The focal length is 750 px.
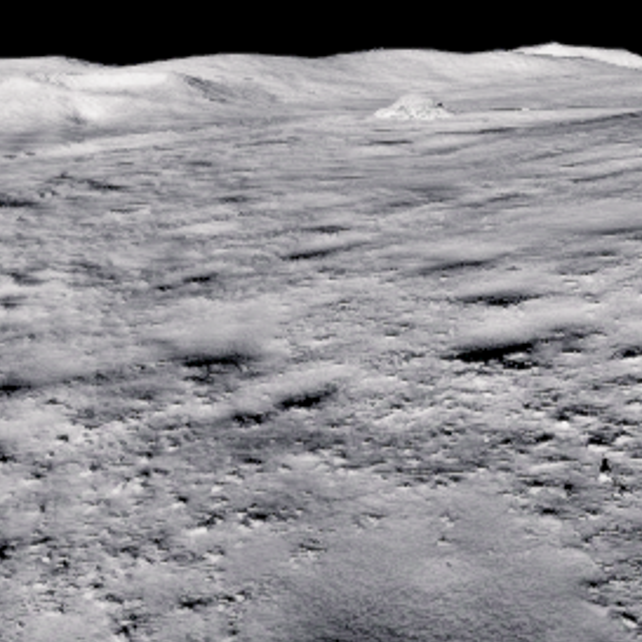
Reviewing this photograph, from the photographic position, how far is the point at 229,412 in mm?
5329

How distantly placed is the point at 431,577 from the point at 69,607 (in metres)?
1.56

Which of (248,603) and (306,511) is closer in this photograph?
(248,603)

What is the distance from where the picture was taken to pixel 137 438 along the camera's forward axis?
5.17 metres

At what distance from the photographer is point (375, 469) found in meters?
4.25

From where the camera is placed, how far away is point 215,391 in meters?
5.72

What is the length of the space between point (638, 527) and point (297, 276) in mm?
5267

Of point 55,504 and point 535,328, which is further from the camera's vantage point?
point 535,328

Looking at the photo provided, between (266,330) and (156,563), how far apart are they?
131 inches

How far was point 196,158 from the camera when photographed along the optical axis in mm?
20246

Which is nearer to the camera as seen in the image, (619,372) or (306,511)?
(306,511)

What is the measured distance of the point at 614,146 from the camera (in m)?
11.7

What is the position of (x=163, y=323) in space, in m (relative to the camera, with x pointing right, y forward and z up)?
(-1.62, 7.63, 0.00)

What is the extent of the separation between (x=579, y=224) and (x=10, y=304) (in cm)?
653

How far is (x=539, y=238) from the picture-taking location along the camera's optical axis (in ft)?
25.4

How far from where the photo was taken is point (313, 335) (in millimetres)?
6430

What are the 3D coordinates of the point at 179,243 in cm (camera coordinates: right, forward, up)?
(-205, 1066, 115)

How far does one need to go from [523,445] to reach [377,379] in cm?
131

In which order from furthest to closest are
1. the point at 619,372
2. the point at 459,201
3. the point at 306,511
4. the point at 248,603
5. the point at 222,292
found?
the point at 459,201, the point at 222,292, the point at 619,372, the point at 306,511, the point at 248,603

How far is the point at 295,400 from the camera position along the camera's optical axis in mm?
5309

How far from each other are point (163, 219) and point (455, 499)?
9.27 meters

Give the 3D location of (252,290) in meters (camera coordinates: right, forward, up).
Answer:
(-0.75, 8.10, 0.36)

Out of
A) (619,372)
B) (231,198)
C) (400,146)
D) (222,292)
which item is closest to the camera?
(619,372)
